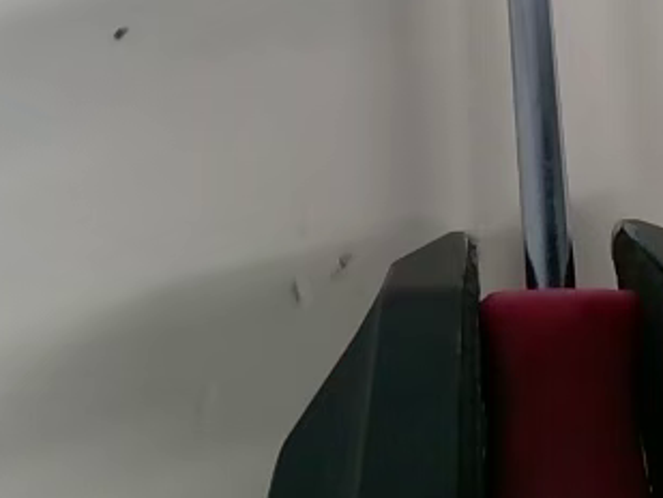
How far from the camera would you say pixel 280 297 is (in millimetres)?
114

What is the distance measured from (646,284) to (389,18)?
62 mm

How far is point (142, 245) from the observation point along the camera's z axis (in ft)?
0.393

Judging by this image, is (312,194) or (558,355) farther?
(312,194)

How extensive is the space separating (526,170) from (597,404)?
3.1 cm

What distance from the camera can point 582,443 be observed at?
0.260ft

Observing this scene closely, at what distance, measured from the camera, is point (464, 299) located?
0.079m

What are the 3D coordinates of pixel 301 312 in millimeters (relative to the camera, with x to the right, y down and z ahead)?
(-3, 8, 113)

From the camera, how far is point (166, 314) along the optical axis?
0.380ft

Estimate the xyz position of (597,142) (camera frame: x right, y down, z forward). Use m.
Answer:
(0.037, -0.014, 0.112)

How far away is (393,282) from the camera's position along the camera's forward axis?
0.274 ft

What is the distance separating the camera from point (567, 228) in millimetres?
97

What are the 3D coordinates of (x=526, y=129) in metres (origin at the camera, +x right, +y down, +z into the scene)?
(0.024, -0.014, 0.101)

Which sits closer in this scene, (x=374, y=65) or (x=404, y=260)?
(x=404, y=260)

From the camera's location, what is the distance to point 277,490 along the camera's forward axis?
66mm

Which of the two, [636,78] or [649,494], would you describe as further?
[636,78]

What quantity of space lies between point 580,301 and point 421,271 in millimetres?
16

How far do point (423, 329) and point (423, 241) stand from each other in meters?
0.039

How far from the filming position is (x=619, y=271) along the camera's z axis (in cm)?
9.1

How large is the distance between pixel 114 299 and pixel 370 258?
3.4 centimetres

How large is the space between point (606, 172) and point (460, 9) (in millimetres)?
34
